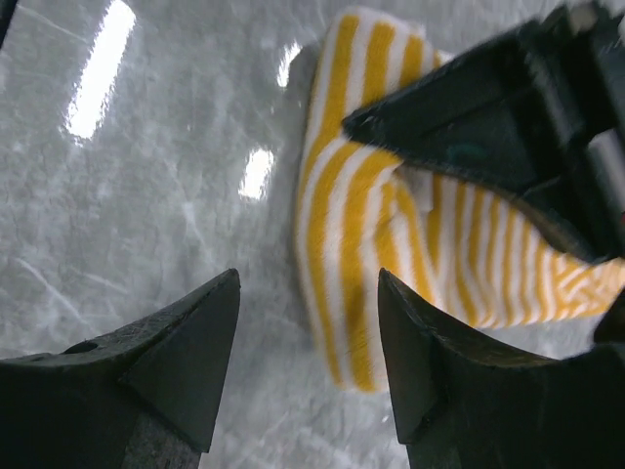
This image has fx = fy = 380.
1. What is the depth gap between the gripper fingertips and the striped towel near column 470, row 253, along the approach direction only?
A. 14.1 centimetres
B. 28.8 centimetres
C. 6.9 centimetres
C.
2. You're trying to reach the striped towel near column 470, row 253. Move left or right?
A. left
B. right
B.
